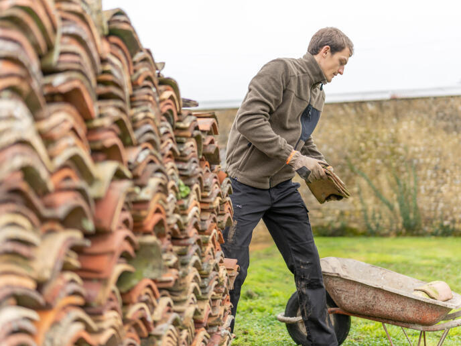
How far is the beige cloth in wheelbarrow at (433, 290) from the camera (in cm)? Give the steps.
Opposite edges: (414, 289), (451, 298)
Physical size ≈ 29.6 cm
Apparent size = √((451 − 414)² + (298 − 289)²) = 38 px
Focal length ≈ 480 px
Depth = focal length × physical size / apparent size = 480 × 29.6 / 38 = 373.9 cm
